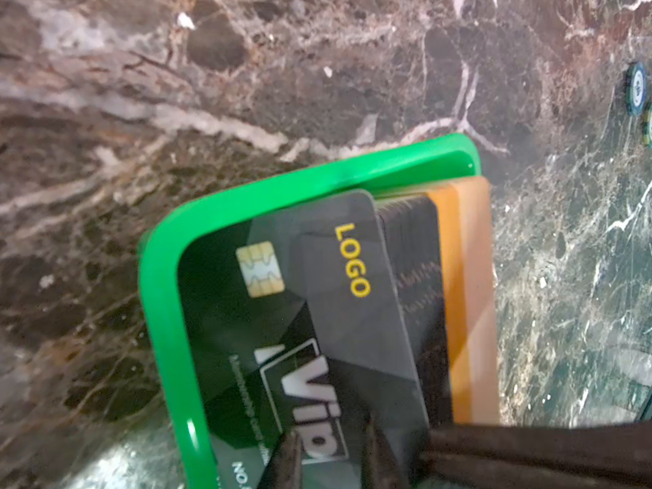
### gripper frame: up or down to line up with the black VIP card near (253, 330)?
For pointing at the black VIP card near (253, 330), the required vertical shift in the gripper's own frame is up.

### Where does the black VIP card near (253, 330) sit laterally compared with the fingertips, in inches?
For the black VIP card near (253, 330): 0.6in to the left.

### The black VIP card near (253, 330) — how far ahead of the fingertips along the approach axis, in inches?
The black VIP card near (253, 330) is 0.4in ahead.

